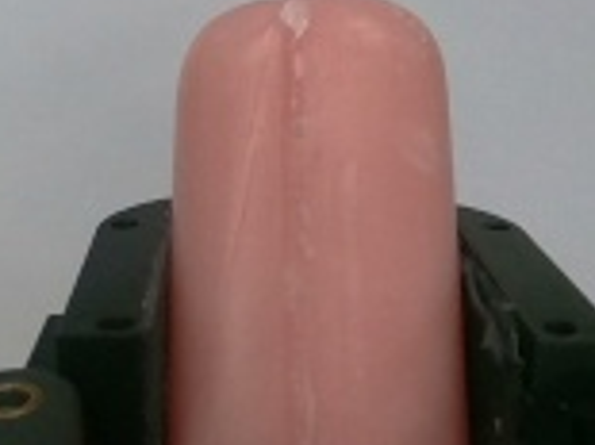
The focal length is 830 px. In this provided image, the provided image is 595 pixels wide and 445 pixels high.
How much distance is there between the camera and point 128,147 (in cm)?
21.6

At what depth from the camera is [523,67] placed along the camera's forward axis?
0.767 feet

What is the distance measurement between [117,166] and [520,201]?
0.103 metres

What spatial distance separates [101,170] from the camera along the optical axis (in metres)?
0.212

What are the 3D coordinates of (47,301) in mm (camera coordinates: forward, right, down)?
(196, -60, 19)

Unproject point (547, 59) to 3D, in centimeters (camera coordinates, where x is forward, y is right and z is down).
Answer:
(23.5, 6.7, -4.4)

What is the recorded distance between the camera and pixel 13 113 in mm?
219

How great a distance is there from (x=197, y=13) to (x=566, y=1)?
10.4 centimetres

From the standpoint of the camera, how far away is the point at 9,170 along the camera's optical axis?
0.692 feet

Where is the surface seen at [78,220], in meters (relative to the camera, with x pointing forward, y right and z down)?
(0.205, -0.055, 0.000)

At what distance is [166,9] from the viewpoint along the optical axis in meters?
0.237

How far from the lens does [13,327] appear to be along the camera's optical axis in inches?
7.55

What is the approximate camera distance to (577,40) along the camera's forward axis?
0.783 feet

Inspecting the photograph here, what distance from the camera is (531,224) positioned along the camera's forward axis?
212mm
